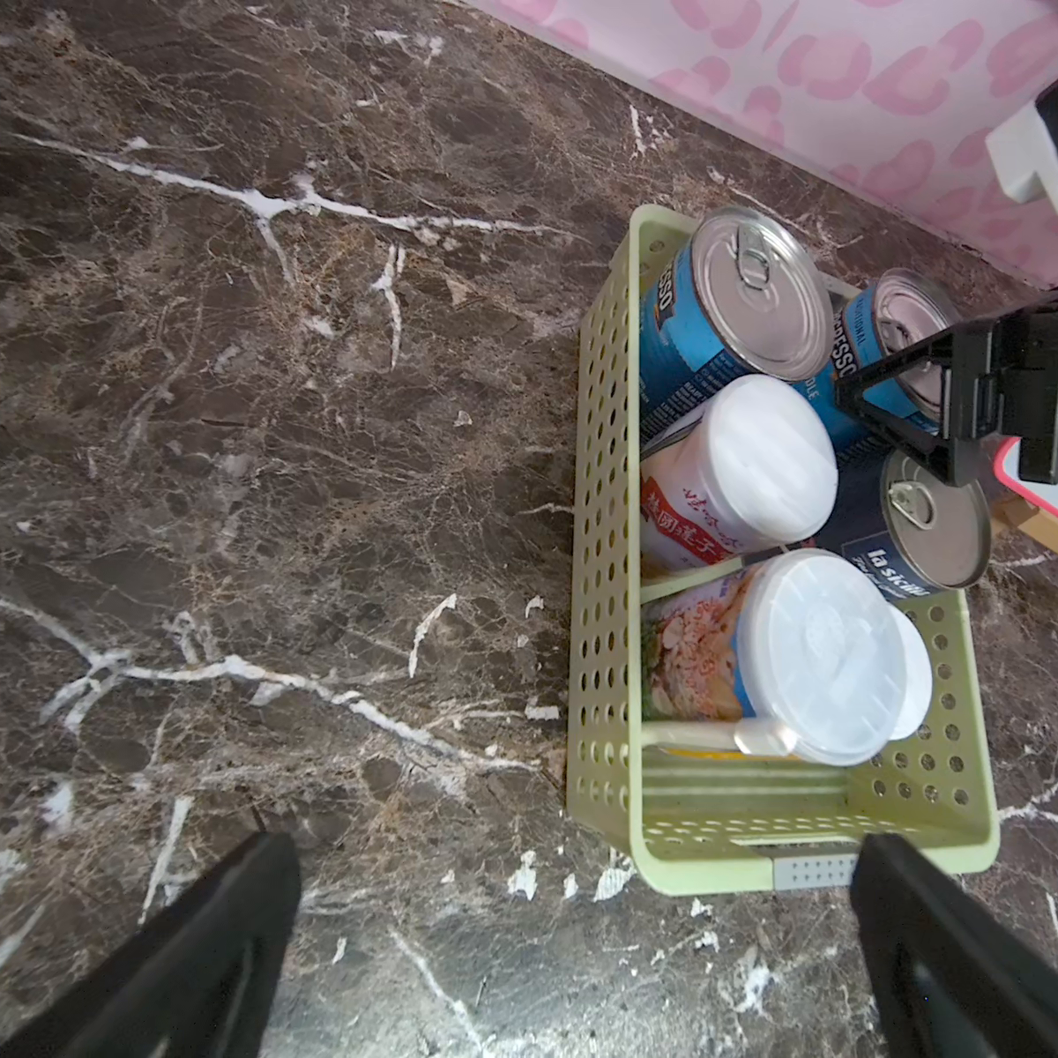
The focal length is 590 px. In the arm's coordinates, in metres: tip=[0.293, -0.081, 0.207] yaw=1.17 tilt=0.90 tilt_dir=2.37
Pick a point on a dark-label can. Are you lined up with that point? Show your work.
Dark-label can: at (936, 517)
Where the gripper would land if lowered straight down: (392, 800)
Offset right in the image ≈ 0.227 m
Offset up in the image ≈ 0.116 m
Image right, in the arm's axes = (cos(yaw), sin(yaw)) = (cos(1.17), sin(1.17)) = (0.390, 0.921)
Image up, in the arm's axes = (-sin(yaw), cos(yaw)) = (-0.921, 0.390)
Move = offset right × image right + offset up × image up = 0.227 × (0.390, 0.921) + 0.116 × (-0.921, 0.390) = (-0.018, 0.254) m
New position = tip + move = (0.293, -0.081) + (-0.018, 0.254) = (0.275, 0.173) m
Distance to move = √((-0.018)² + 0.254²) = 0.255 m
Lined up (within 0.02 m)? 0.255 ≥ 0.02, so no
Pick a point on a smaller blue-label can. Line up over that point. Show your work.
Smaller blue-label can: at (903, 316)
Where the gripper would land if lowered straight down: (392, 800)
Offset right in the image ≈ 0.224 m
Offset up in the image ≈ 0.221 m
Image right, in the arm's axes = (cos(yaw), sin(yaw)) = (cos(1.17), sin(1.17)) = (0.390, 0.921)
Image up, in the arm's axes = (-sin(yaw), cos(yaw)) = (-0.921, 0.390)
Move = offset right × image right + offset up × image up = 0.224 × (0.390, 0.921) + 0.221 × (-0.921, 0.390) = (-0.116, 0.292) m
New position = tip + move = (0.293, -0.081) + (-0.116, 0.292) = (0.177, 0.211) m
Distance to move = √((-0.116)² + 0.292²) = 0.314 m
Already lined up (within 0.02 m)? 0.314 ≥ 0.02, so no
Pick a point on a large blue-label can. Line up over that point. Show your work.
Large blue-label can: at (744, 294)
Where the gripper would land if lowered straight down: (392, 800)
Offset right in the image ≈ 0.115 m
Offset up in the image ≈ 0.195 m
Image right, in the arm's axes = (cos(yaw), sin(yaw)) = (cos(1.17), sin(1.17)) = (0.390, 0.921)
Image up, in the arm's axes = (-sin(yaw), cos(yaw)) = (-0.921, 0.390)
Move = offset right × image right + offset up × image up = 0.115 × (0.390, 0.921) + 0.195 × (-0.921, 0.390) = (-0.135, 0.182) m
New position = tip + move = (0.293, -0.081) + (-0.135, 0.182) = (0.158, 0.101) m
Distance to move = √((-0.135)² + 0.182²) = 0.227 m
Already lined up (within 0.02 m)? 0.227 ≥ 0.02, so no
